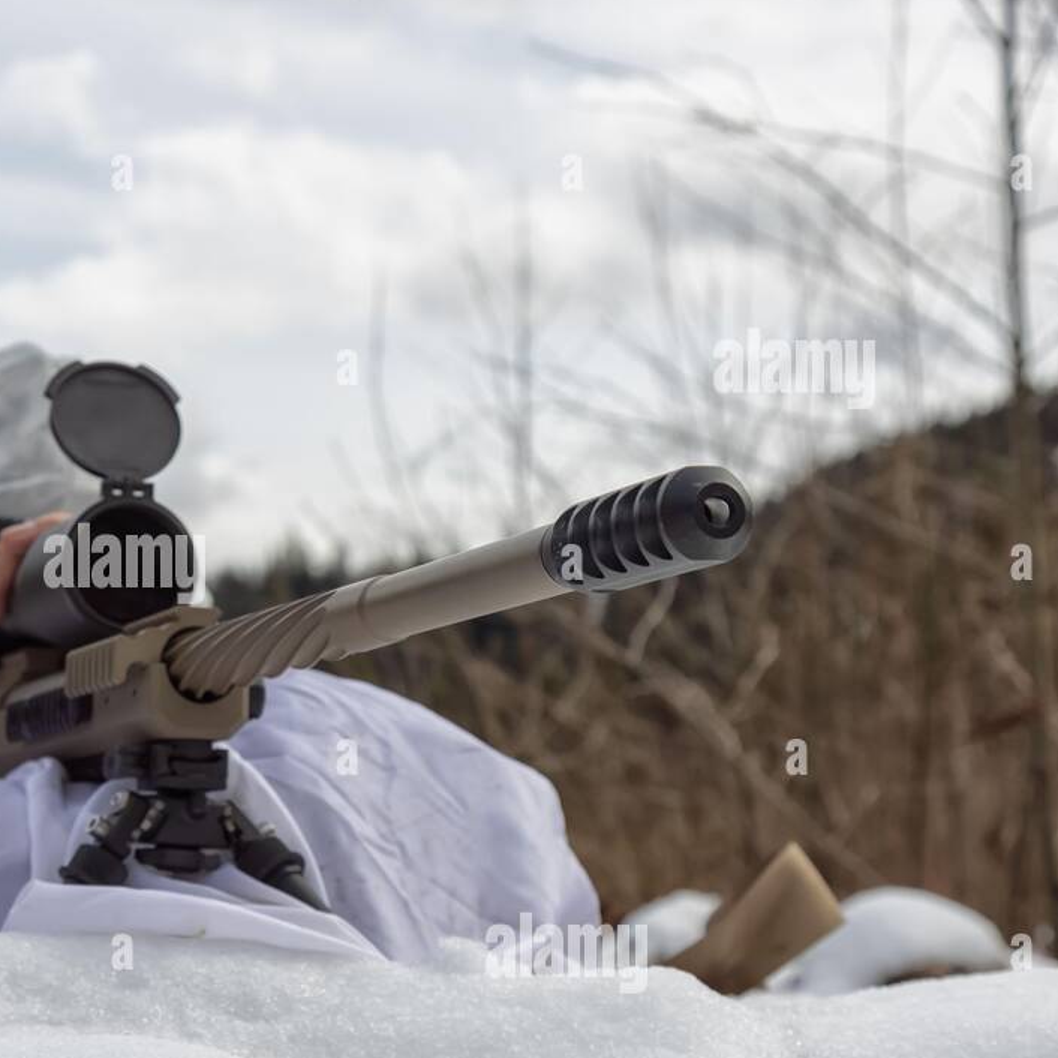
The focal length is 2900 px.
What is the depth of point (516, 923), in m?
1.417
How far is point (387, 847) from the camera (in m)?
1.395
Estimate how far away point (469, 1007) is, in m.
1.173
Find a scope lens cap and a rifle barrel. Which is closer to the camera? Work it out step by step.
Scope lens cap: pixel (116, 418), depth ≈ 136.8 cm
Rifle barrel: pixel (481, 583), depth ≈ 110.0 cm
Depths: 110.0 < 136.8
Closer to the camera: rifle barrel
